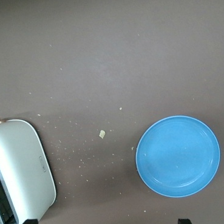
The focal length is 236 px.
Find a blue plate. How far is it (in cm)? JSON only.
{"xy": [178, 157], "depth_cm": 57.5}
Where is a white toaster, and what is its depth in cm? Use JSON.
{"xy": [1, 162], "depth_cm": 41.7}
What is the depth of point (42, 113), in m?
0.564
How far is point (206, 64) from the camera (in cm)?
54.3
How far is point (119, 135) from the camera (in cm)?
57.2
